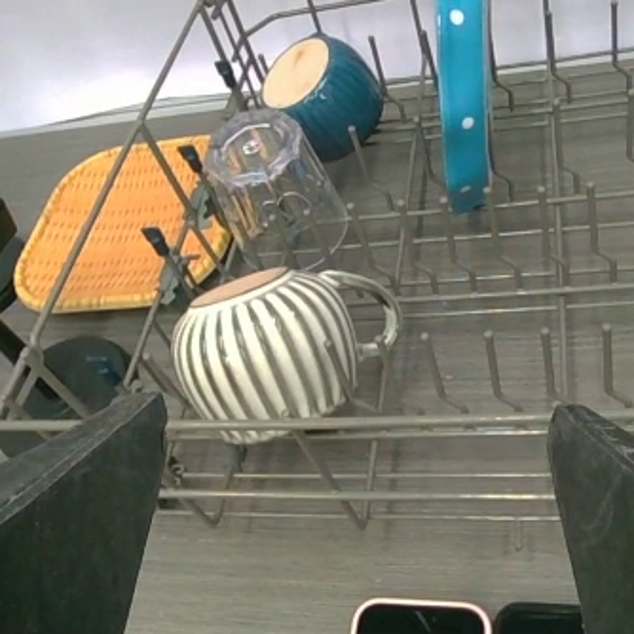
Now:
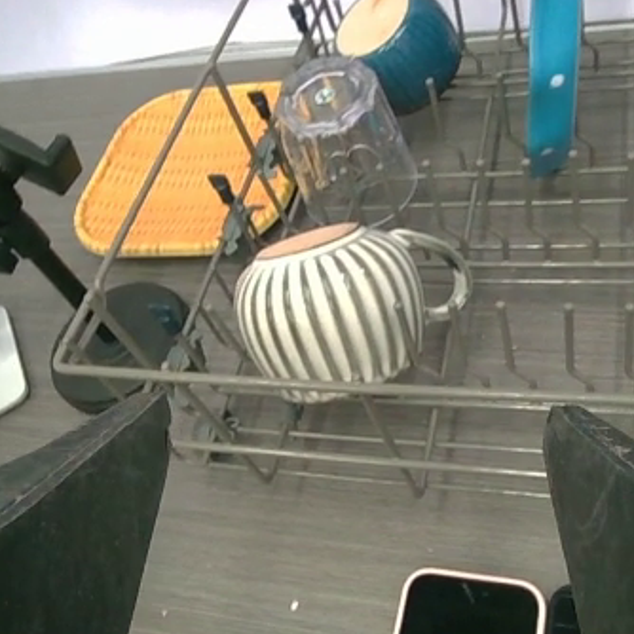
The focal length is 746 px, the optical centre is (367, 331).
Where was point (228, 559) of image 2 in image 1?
[180, 605]
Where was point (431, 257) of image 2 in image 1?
[363, 295]
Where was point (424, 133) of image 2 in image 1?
[353, 178]
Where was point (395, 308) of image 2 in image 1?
[326, 346]
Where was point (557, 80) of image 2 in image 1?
[467, 123]
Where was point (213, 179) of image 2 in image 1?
[146, 232]
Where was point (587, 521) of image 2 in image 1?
on the gripper
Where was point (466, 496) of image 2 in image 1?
[410, 525]
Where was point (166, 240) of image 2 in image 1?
[106, 293]
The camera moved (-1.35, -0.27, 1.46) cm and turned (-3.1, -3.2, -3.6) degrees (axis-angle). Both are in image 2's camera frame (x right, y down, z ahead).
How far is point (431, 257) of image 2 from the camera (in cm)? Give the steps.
Same point in image 1: (363, 295)
Lens distortion: small
Without the rotation = (363, 295) rotated by (3.1, 3.2, 3.6) degrees = (408, 255)
Parallax in x = 408 - 431 = -23 px
Pixels from centre = 408 - 367 = 41 px
Depth = (focal length * move right - pixels from centre * move ahead) / parallax = (746 * (-1.35) - 41 * 1.46) / (-23) = (-1007.1 - 59.86) / (-23) = -1066.96 / (-23) = 46.4 cm
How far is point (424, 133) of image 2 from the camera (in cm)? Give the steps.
Same point in image 1: (353, 178)
Lens distortion: small
Without the rotation = (353, 178) rotated by (3.1, 3.2, 3.6) degrees = (406, 136)
Parallax in x = 406 - 424 = -18 px
Pixels from centre = 406 - 367 = 39 px
Depth = (focal length * move right - pixels from centre * move ahead) / parallax = (746 * (-1.35) - 39 * 1.46) / (-18) = (-1007.1 - 56.94) / (-18) = -1064.04 / (-18) = 59.1 cm
